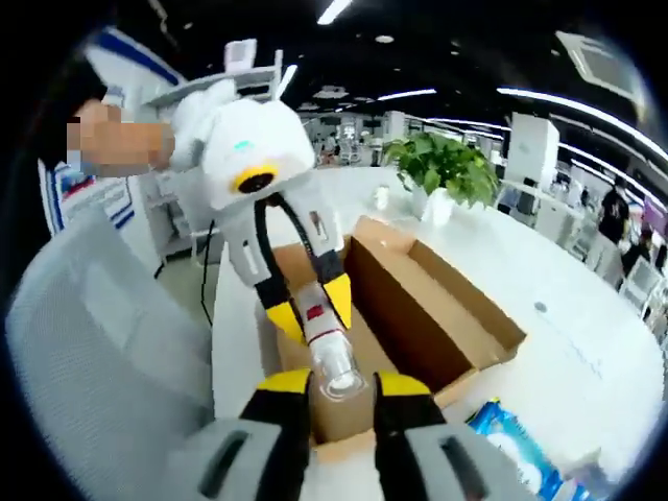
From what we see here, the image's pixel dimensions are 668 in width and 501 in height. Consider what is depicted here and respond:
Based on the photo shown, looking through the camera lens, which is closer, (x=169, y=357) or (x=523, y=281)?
(x=169, y=357)

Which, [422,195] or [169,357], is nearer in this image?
[169,357]

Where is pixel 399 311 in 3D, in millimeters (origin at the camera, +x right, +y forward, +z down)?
(72, 273, 55)

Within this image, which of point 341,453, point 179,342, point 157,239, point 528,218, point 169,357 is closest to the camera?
point 341,453

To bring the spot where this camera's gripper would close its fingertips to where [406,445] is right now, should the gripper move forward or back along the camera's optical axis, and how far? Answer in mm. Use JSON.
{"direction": "back", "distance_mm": 79}

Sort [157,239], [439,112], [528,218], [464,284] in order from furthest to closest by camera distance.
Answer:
[439,112] > [528,218] > [157,239] > [464,284]

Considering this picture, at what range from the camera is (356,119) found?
17.845ft

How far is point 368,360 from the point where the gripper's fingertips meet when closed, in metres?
0.156

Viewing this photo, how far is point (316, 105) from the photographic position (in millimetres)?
5115

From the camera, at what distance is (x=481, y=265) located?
46.2cm

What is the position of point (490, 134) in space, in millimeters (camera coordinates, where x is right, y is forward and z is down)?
(3887, 4056, -3569)

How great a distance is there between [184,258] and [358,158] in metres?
4.892

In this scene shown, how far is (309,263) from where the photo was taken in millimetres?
381

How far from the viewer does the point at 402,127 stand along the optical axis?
527.7cm

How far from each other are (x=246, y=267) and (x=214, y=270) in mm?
1307

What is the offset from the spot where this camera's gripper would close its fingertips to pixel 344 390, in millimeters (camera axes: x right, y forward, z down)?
(-10, 5, 27)

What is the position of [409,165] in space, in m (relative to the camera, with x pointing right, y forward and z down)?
(0.202, 0.599, -0.315)

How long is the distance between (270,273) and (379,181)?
3.795 ft

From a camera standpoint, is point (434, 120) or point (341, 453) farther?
point (434, 120)

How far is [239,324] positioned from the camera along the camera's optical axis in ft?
1.064

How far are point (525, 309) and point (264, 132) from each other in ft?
1.627

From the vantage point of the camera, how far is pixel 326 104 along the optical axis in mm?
5108

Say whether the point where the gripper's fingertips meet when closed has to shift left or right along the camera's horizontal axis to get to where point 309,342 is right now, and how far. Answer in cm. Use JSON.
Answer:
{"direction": "left", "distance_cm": 3.8}

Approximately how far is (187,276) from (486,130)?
6.937 metres

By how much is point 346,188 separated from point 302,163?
3.133 ft

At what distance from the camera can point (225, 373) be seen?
24.8cm

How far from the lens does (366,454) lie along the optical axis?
0.166 metres
